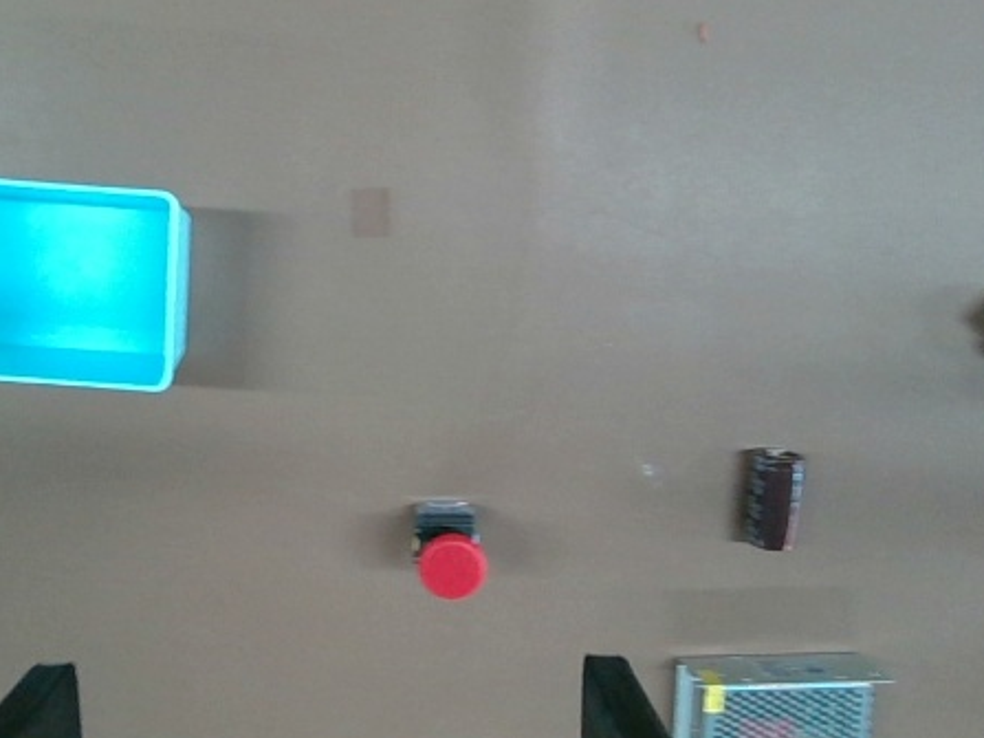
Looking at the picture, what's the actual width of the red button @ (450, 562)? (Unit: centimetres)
4.0 centimetres.
